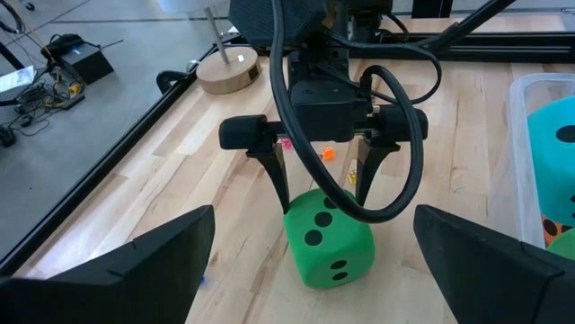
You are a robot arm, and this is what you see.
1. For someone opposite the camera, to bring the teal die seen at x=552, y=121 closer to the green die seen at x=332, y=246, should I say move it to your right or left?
Right
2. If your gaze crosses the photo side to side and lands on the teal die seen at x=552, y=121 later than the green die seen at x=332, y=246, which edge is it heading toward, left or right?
Right
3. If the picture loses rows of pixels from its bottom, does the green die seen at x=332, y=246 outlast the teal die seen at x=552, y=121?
No
